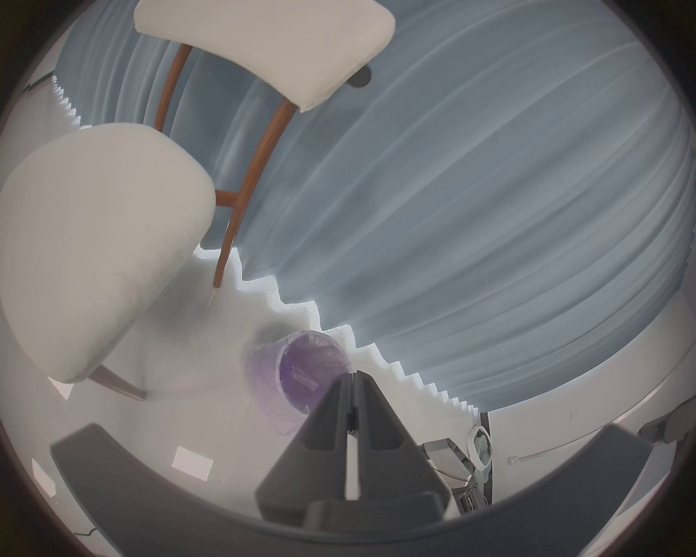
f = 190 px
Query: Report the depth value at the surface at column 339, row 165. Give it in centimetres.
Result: 38.2 centimetres.
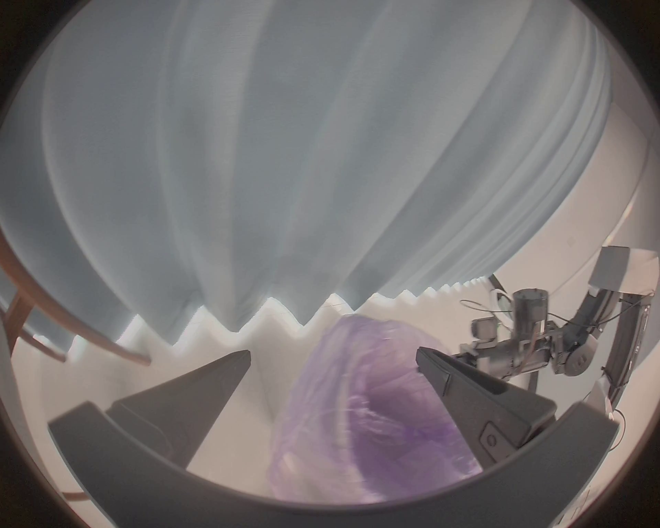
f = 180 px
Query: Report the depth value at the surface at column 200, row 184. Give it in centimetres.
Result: 13.9 centimetres.
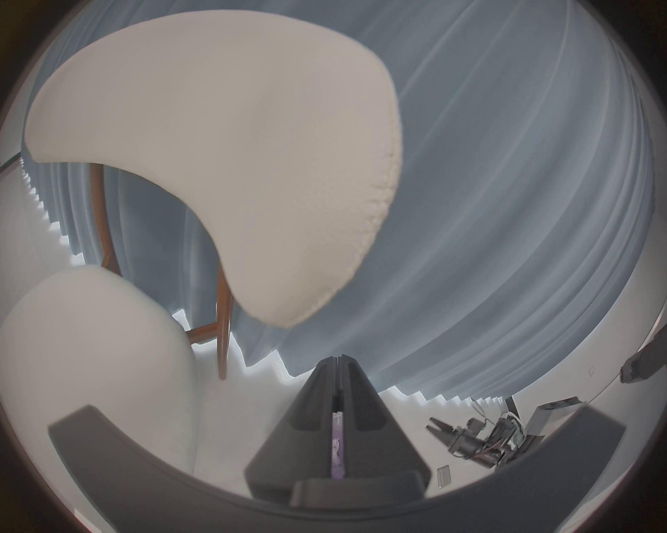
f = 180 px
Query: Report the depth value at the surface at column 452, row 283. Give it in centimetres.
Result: 38.8 centimetres.
